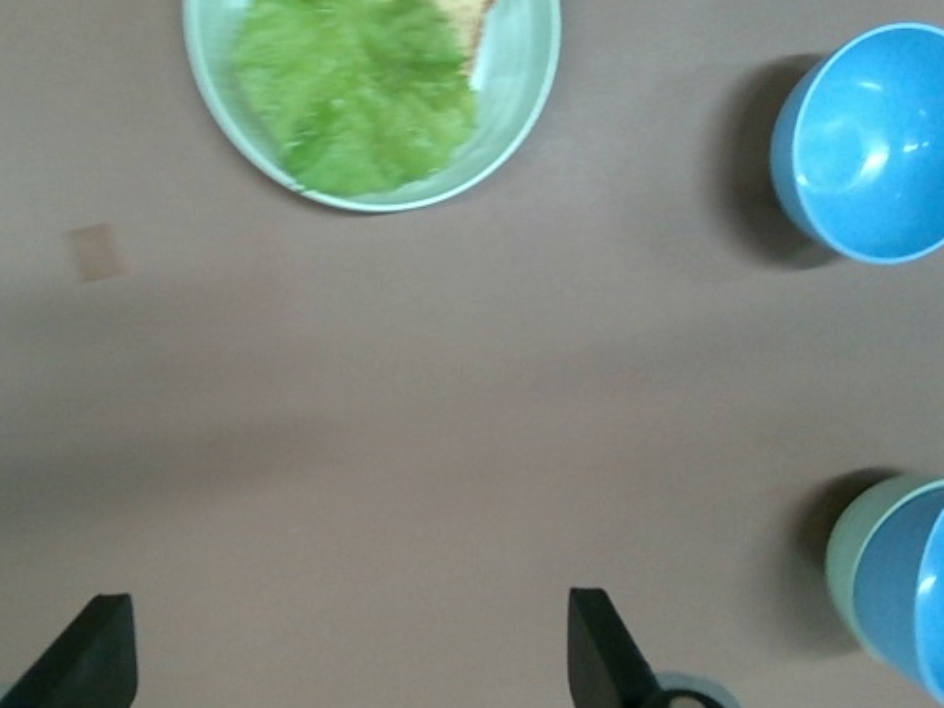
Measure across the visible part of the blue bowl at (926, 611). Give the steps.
Physical span ~ 11.3 cm
Edge pixels: (926, 493), (926, 688)
Span in the image = 688 - 493 = 195 px
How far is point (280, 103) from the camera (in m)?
0.382
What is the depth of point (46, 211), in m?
0.403
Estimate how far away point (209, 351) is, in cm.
42.9
